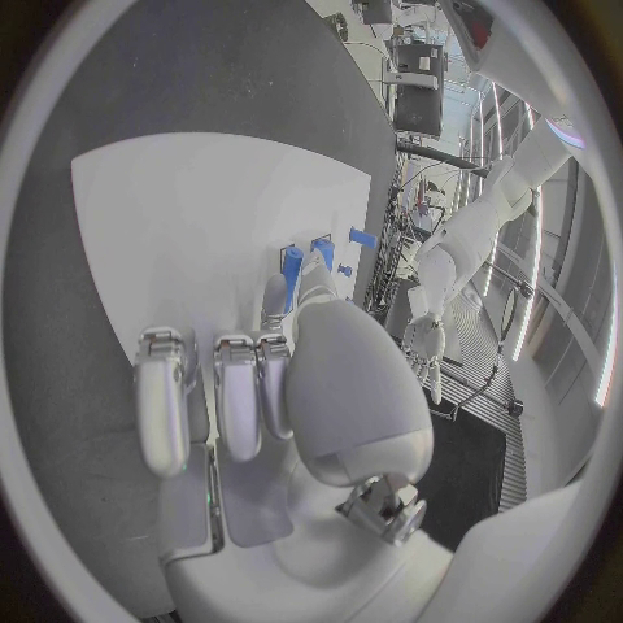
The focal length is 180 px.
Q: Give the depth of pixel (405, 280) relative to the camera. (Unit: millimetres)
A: I'd say 1093 millimetres.
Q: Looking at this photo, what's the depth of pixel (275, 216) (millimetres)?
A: That's 130 millimetres.
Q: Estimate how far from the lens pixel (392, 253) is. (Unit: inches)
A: It's 26.0 inches away.
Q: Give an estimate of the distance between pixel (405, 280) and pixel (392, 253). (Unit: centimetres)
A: Somewhere around 54.7 centimetres.
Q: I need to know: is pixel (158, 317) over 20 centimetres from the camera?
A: No.
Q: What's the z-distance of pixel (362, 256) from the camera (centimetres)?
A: I'd estimate 40.6 centimetres.
